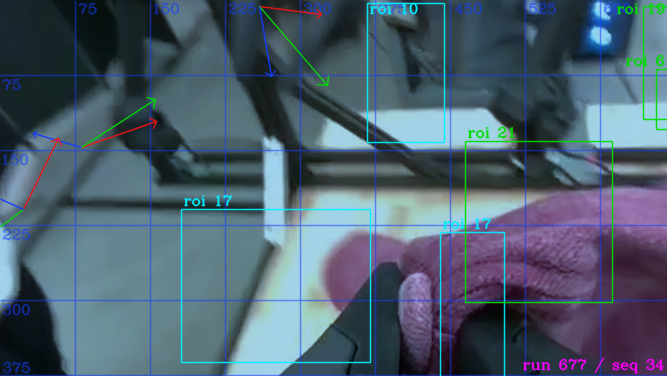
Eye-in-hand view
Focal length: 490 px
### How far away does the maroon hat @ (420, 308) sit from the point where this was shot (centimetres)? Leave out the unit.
8

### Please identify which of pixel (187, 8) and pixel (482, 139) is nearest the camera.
pixel (482, 139)

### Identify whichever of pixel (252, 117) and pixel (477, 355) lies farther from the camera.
pixel (252, 117)

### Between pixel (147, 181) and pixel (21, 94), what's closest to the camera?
pixel (147, 181)

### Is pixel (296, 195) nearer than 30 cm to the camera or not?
no

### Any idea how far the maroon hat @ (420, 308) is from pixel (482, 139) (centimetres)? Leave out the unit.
73

